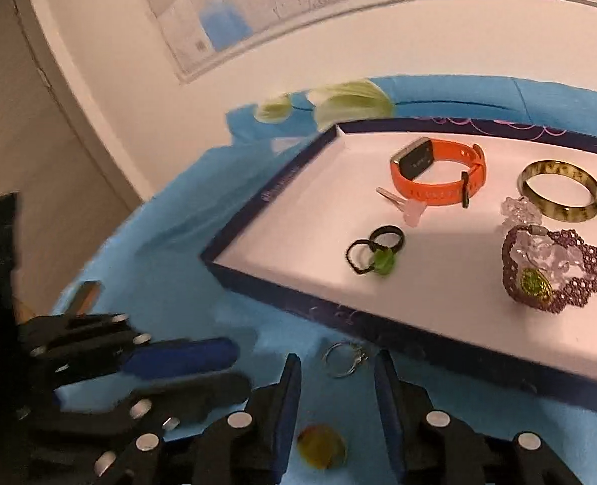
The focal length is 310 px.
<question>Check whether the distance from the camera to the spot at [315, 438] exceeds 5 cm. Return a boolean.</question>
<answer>true</answer>
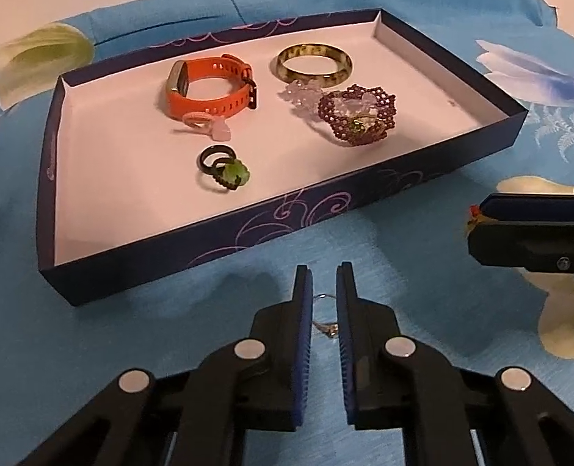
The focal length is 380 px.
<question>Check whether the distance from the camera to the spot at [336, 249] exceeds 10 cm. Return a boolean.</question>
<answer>true</answer>
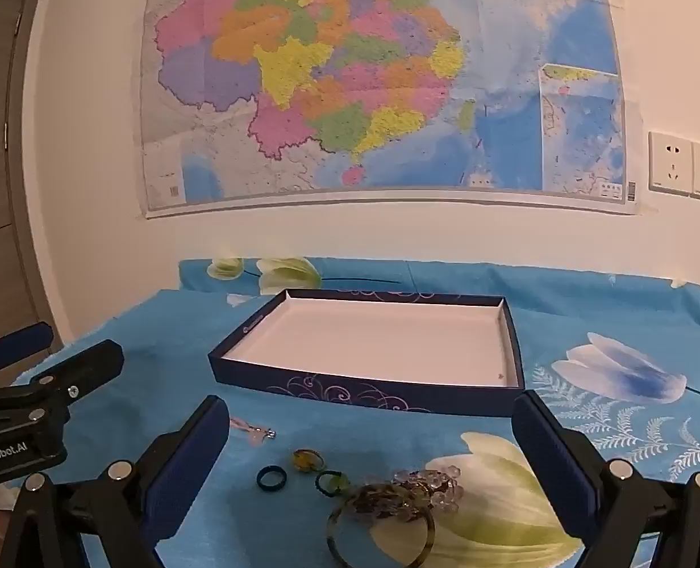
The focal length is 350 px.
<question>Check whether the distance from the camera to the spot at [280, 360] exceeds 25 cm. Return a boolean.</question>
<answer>true</answer>
